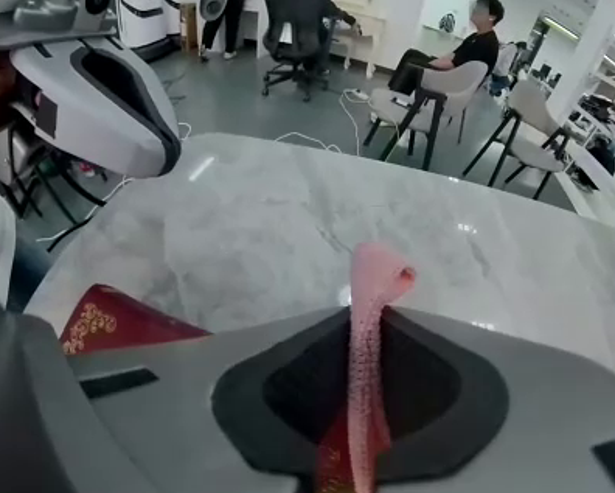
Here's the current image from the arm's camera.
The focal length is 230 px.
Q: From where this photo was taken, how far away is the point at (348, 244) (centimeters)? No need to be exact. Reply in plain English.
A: Looking through the camera, the point at (348, 244) is about 20cm away.
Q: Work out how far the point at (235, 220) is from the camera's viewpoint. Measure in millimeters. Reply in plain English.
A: From the viewpoint of this photo, the point at (235, 220) is 210mm away.
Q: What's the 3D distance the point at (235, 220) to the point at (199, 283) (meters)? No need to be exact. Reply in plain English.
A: Measured point to point, the point at (235, 220) and the point at (199, 283) are 0.06m apart.
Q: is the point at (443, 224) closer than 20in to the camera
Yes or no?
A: yes
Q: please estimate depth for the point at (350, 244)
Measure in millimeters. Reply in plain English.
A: From the lens, the point at (350, 244) is about 200mm away.
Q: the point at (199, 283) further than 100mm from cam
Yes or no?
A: yes
